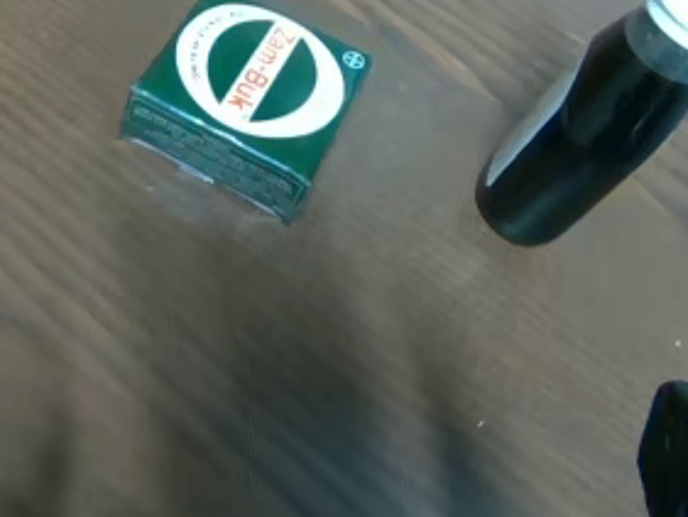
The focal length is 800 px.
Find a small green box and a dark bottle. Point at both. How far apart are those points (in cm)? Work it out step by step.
Small green box: at (246, 89), depth ≈ 25.1 cm
Dark bottle: at (603, 116), depth ≈ 23.4 cm
Gap in the image plane ≈ 10.6 cm
Depth gap = 25.1 − 23.4 = 1.7 cm
Distance = √(gap in the image plane² + depth gap²) = √(10.6² + 1.7²) = 10.7 cm
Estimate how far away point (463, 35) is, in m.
0.338
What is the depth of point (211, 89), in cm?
24.7
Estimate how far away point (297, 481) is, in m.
0.209
